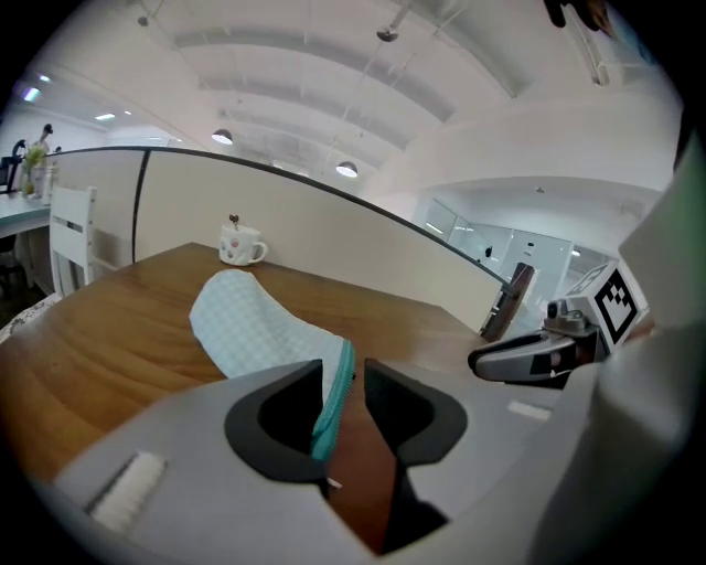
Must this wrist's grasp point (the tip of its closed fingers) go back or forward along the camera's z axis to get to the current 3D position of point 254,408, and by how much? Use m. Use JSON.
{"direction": "back", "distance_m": 0.061}

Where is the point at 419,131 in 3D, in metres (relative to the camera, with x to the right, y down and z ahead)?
(1.578, -3.345, 2.868)

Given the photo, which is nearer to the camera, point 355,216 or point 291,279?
point 291,279

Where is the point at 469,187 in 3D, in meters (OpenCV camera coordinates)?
(1.855, -1.439, 2.067)

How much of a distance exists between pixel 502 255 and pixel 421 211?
2.086 m

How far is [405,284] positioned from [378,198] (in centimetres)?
453.5

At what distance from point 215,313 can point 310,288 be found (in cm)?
26.5

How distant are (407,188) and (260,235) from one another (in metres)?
3.839

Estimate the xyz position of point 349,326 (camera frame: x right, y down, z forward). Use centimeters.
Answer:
(-0.2, 8.9, 30.9)

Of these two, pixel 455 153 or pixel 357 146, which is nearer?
pixel 455 153

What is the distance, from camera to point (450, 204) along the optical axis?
354.5cm

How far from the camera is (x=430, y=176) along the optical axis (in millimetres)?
2678

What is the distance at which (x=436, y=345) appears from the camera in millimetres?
344

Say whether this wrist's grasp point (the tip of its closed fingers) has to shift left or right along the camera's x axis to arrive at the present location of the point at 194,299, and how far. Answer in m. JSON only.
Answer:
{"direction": "left", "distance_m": 0.248}

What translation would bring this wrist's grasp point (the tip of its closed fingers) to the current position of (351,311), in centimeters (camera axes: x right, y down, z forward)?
(-0.5, 1.9, 25.9)

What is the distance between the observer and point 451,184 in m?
2.253

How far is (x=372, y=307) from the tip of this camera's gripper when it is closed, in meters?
0.332

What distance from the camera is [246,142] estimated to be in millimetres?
3770

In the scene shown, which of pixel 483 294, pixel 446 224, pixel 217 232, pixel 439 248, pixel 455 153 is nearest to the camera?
pixel 217 232

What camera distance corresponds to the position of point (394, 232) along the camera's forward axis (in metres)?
0.543

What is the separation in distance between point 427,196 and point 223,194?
4.067 meters

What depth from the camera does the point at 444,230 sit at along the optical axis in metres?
3.829

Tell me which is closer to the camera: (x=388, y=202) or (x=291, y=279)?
(x=291, y=279)

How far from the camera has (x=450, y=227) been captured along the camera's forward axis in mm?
3833

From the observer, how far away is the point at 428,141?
2743 millimetres

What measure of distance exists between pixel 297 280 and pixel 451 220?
460.5cm

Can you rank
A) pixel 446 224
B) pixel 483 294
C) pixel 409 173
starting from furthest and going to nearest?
pixel 446 224
pixel 409 173
pixel 483 294
